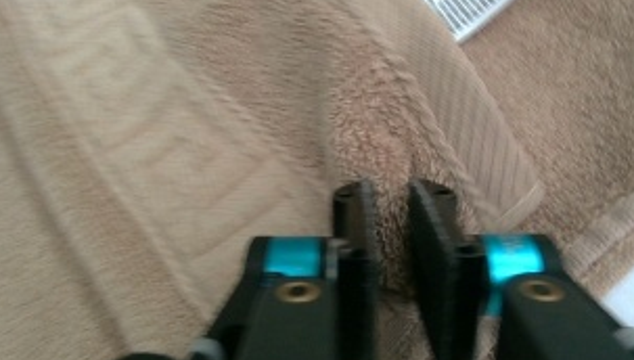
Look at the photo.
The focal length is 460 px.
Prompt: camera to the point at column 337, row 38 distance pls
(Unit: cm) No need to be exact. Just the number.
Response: 13

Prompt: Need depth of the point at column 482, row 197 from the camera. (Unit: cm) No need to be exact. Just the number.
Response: 10

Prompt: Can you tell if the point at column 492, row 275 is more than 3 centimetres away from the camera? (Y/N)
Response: Y

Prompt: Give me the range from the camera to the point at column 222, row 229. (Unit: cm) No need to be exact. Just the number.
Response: 11

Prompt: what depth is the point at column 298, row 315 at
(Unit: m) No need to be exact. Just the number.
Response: 0.06

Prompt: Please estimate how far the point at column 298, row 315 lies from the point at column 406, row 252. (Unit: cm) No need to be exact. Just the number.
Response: 4

